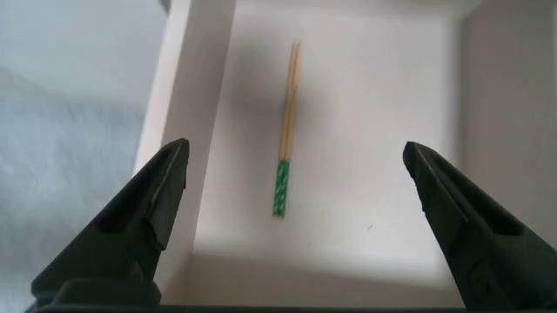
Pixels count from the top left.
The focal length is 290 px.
Prompt: Estimate depth: the chopsticks @ column 289, row 113.
Options: 0.377 metres | 0.530 metres
Response: 0.377 metres

Prompt: Estimate, in the real 3D scene, the distance from the chopsticks @ column 289, row 113 to the surface at column 310, row 149.
Options: 0.055 metres | 0.109 metres
Response: 0.055 metres

Prompt: Depth check: which is nearer the camera, the surface at column 520, row 37 or the surface at column 310, row 149?
Options: the surface at column 310, row 149 | the surface at column 520, row 37
Response: the surface at column 520, row 37

Prompt: How far is the surface at column 442, row 142 from the surface at column 359, row 183?
Options: 0.042 metres | 0.199 metres | 0.070 metres | 0.118 metres
Response: 0.118 metres

Prompt: Can you tell how far the surface at column 359, row 183 is from the camera?
Options: 0.362 metres | 0.231 metres
Response: 0.362 metres

Prompt: Any idea how far the surface at column 291, row 216 is from the surface at column 520, row 37?
Options: 0.602 metres | 1.212 metres | 0.299 metres | 2.441 metres
Response: 0.299 metres

Prompt: please estimate depth for the surface at column 442, row 142
Options: 1.553 metres | 0.361 metres | 0.749 metres
Response: 0.361 metres

Prompt: Please compute the straight-line distance between the surface at column 261, row 171 and the surface at column 376, row 119.
Options: 0.098 metres | 0.165 metres
Response: 0.165 metres

